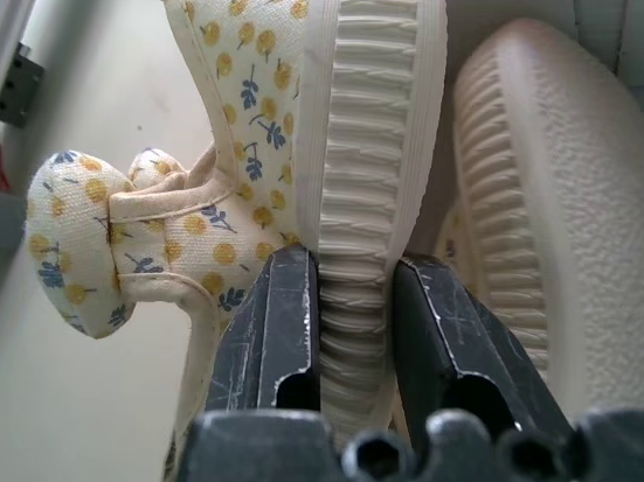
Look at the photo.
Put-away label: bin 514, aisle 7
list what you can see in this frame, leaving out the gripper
A floral-print fabric shoe with a bow, a second cream shoe beside it, a pale background surface and a dark bracket with holes at the left edge.
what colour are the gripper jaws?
They're black, with some pale scuffs along the edges.
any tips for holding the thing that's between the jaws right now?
Grip it lightly by the ridged sole and keep the fabric bow clear of the jaws.
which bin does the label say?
Bin 514
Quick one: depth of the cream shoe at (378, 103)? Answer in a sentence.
The camera is separated from the cream shoe at (378, 103) by 83 mm.
